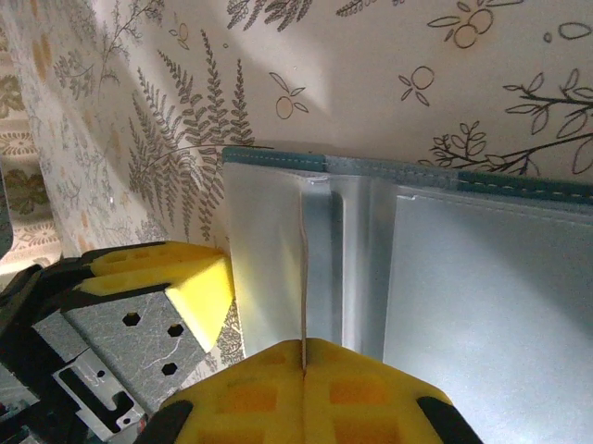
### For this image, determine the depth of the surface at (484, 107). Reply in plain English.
Maybe 3.2 inches.

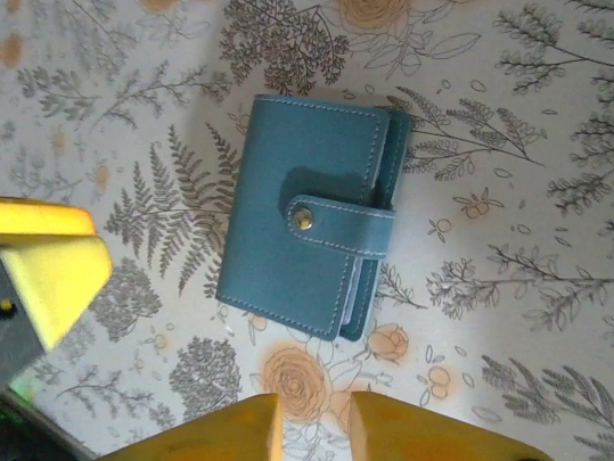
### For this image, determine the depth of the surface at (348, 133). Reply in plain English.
Maybe 7.6 inches.

